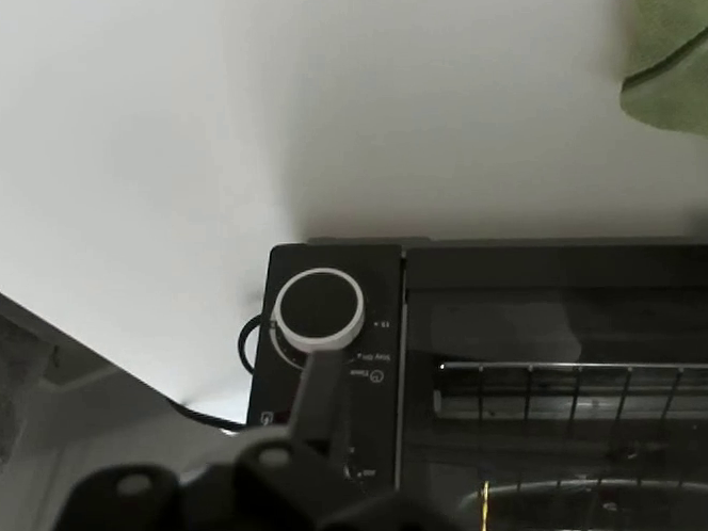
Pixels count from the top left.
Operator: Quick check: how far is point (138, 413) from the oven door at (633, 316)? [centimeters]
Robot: 184.9 cm.
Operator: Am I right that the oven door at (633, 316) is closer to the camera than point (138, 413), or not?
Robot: Yep.
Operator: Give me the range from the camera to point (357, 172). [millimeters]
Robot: 404 mm.
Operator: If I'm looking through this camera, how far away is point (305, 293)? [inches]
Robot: 15.0 in.
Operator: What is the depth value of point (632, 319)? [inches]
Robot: 14.8 in.
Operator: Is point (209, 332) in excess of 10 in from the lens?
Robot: Yep.
